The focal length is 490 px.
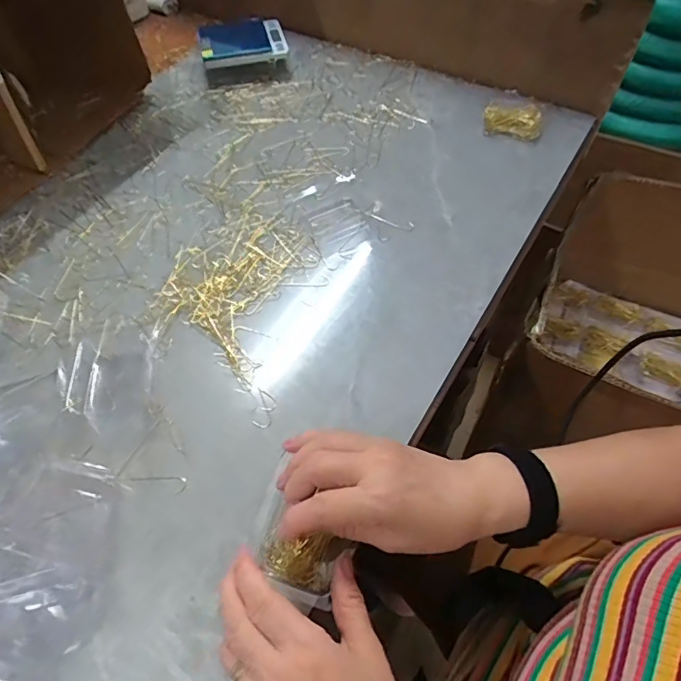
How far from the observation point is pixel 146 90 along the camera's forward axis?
0.723 meters

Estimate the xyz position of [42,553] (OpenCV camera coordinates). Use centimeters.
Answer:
(-21.8, 15.5, 35.5)

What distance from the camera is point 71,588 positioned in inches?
13.43

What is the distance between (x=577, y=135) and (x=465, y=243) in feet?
0.858

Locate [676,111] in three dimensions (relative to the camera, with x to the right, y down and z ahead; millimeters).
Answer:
(983, -670, 1420)

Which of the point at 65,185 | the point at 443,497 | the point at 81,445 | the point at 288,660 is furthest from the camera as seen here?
the point at 65,185

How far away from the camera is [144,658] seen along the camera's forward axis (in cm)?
32.1

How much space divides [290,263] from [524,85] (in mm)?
573

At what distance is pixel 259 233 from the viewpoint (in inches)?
21.39

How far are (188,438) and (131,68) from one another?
0.568 metres

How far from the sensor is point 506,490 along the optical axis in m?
0.323

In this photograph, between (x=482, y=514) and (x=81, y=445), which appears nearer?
(x=482, y=514)

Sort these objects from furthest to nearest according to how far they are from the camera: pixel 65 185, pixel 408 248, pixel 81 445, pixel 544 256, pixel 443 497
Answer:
pixel 544 256
pixel 65 185
pixel 408 248
pixel 81 445
pixel 443 497

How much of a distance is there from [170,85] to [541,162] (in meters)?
0.577

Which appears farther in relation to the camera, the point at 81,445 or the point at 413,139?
the point at 413,139

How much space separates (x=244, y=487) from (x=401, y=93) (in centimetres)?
61.1

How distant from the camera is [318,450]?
1.042 ft

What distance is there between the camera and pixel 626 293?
32.87 inches

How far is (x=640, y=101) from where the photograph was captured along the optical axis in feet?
4.746

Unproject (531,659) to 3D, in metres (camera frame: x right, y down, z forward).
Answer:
(0.129, 0.216, 0.328)

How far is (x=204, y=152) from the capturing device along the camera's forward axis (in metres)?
0.647

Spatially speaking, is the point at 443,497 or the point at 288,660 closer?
the point at 288,660

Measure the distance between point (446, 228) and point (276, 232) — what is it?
19.3 centimetres
